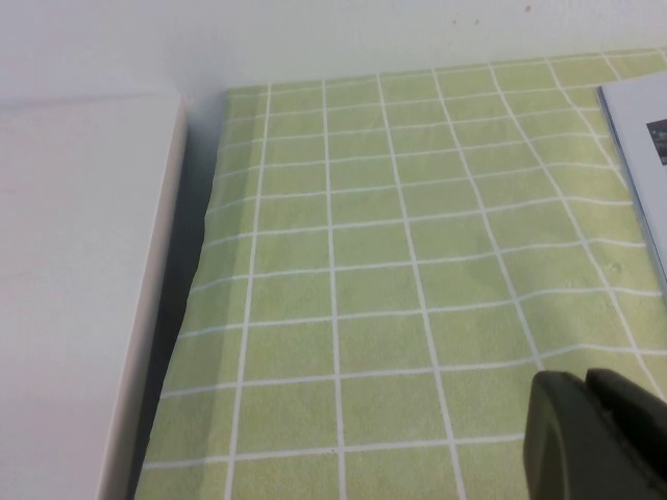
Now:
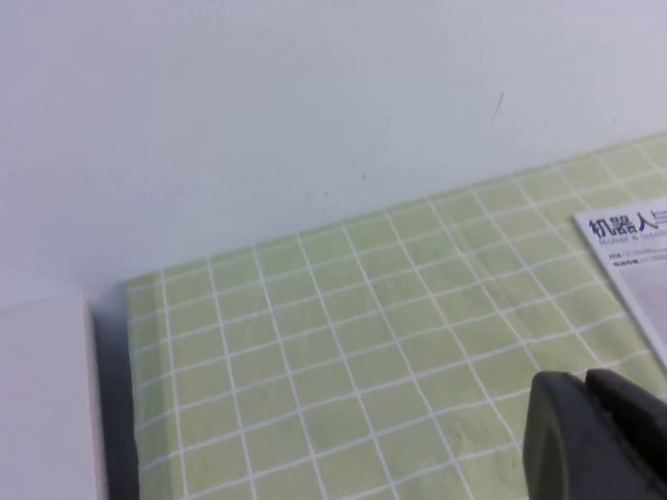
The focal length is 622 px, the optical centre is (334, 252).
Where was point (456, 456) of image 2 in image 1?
[611, 289]
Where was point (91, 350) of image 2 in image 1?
[178, 145]
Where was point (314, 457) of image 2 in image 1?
[414, 263]
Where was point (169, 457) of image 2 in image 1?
[238, 237]
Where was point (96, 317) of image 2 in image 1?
[191, 127]
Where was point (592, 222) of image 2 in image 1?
out of view
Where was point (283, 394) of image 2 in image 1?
[388, 202]
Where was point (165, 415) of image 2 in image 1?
[244, 201]
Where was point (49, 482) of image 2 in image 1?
[101, 241]
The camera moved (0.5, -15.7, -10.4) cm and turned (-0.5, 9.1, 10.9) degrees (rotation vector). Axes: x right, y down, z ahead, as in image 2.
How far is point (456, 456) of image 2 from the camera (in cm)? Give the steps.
Match in image 1: (611, 289)
Lens distortion: small
Without the rotation = (611, 289) rotated by (0.5, -9.1, -10.9) degrees = (501, 241)
Parallax in y = 241 - 456 = -215 px
Pixels from centre = 241 - 252 = -11 px
Depth = (focal length · move down - pixels from centre · move ahead) / parallax = (622 · (-15.7) - (-11) · (-10.4)) / (-215) = (-9765.4 - 114.4) / (-215) = -9879.8 / (-215) = 46.0 cm
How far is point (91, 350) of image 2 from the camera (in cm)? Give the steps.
Match in image 1: (178, 145)
Lens distortion: small
Without the rotation = (178, 145) rotated by (0.5, -9.1, -10.9) degrees = (48, 176)
Parallax in y = 176 - 350 = -174 px
Pixels from centre = 176 - 252 = -76 px
Depth = (focal length · move down - pixels from centre · move ahead) / parallax = (622 · (-15.7) - (-76) · (-10.4)) / (-174) = (-9765.4 - 790.4) / (-174) = -10555.8 / (-174) = 60.7 cm
